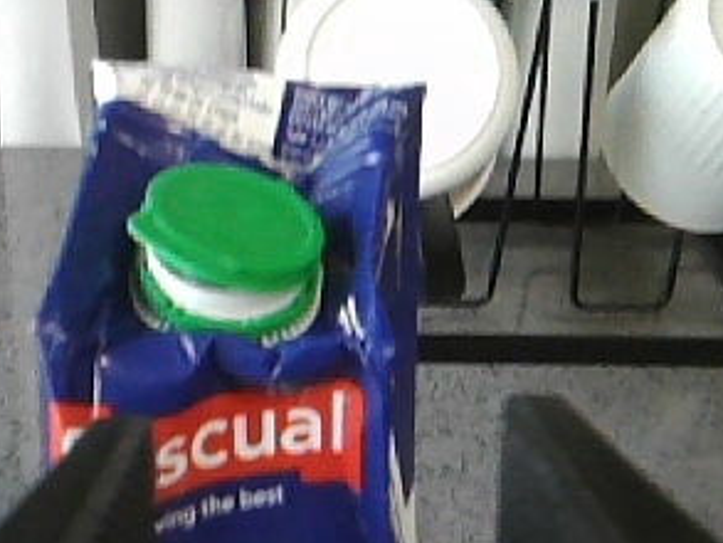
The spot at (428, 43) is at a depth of 413 mm.
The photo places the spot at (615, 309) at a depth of 535 mm.
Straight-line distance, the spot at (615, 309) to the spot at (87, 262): 378 mm.
